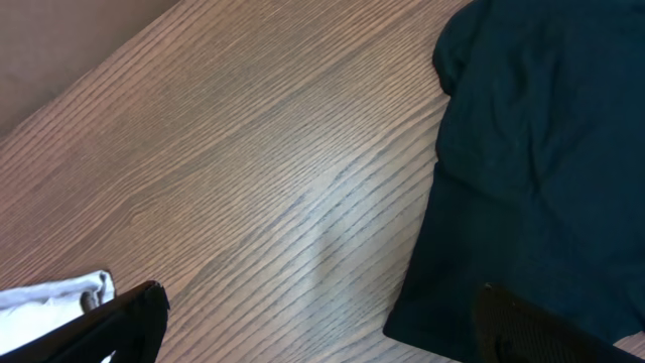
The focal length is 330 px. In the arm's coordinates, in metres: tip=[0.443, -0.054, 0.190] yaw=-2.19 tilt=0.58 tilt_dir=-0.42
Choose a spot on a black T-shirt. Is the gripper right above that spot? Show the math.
Black T-shirt: pixel (534, 228)
Going straight down, the gripper lands at: (350, 250)
Gap right in the picture ≈ 0.149 m
Gap up in the picture ≈ 0.020 m
Picture right, in the arm's axes = (cos(yaw), sin(yaw)) = (cos(-2.19), sin(-2.19)) = (-0.580, -0.814)
Picture up, in the arm's axes = (-sin(yaw), cos(yaw)) = (0.814, -0.580)
Move = gap right * picture right + gap up * picture up = 0.149 * (-0.580, -0.814) + 0.020 * (0.814, -0.580) = (-0.070, -0.133) m
Target = tip + move = (0.443, -0.054) + (-0.070, -0.133) = (0.373, -0.187) m
Length of the move = sqrt((-0.070)^2 + (-0.133)^2) = 0.150 m
Lined up (within 0.02 m)? 0.150 >= 0.02, so no
